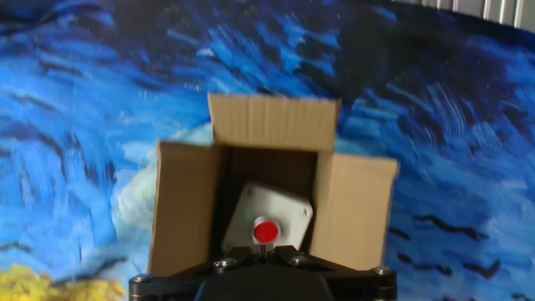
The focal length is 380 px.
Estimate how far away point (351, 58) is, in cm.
44.7
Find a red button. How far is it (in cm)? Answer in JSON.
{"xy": [266, 230], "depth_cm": 35.6}
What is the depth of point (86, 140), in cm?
44.6
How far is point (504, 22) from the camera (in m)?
0.448
